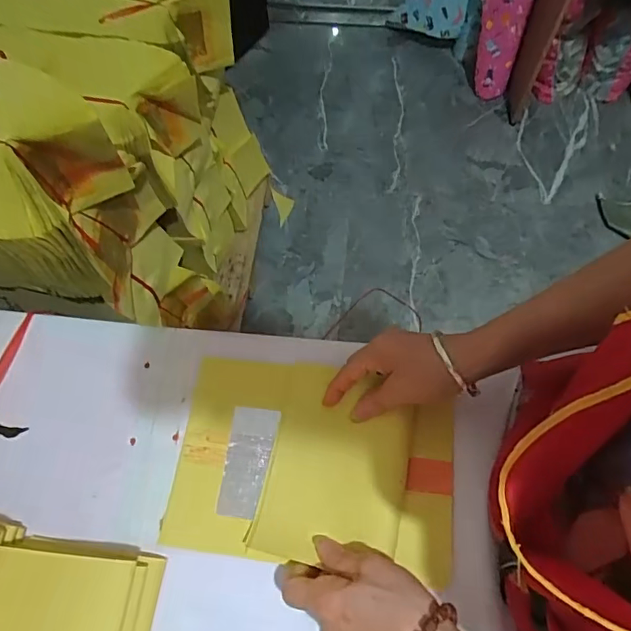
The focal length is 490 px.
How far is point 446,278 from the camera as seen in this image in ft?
4.998

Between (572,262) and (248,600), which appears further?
(572,262)

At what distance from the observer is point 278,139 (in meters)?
1.703

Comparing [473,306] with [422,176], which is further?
[422,176]

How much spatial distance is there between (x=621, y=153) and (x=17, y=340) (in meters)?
2.053

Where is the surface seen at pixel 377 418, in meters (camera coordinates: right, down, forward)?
(0.052, 0.087, 0.413)

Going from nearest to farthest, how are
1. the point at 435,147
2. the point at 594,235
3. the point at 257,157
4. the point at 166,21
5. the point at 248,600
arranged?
the point at 248,600 < the point at 166,21 < the point at 257,157 < the point at 594,235 < the point at 435,147

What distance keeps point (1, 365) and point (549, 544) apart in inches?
18.84

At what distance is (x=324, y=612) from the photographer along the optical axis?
323 millimetres

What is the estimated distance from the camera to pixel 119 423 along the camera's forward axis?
506 mm

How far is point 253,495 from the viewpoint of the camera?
0.407 metres

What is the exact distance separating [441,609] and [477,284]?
1.316 meters

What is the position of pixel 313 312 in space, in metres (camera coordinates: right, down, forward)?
(-0.006, -0.011, 1.465)

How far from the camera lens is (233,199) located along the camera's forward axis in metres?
1.265

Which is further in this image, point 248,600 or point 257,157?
point 257,157

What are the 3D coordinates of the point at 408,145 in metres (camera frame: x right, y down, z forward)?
(0.338, -0.620, 1.775)

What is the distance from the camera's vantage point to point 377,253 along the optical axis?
5.068 ft

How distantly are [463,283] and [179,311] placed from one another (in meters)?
0.883

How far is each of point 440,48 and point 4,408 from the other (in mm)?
1947

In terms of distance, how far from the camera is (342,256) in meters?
1.560

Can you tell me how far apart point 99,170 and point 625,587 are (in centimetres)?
66.5

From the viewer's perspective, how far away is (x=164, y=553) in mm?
395

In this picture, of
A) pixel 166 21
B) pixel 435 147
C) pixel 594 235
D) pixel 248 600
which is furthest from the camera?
pixel 435 147
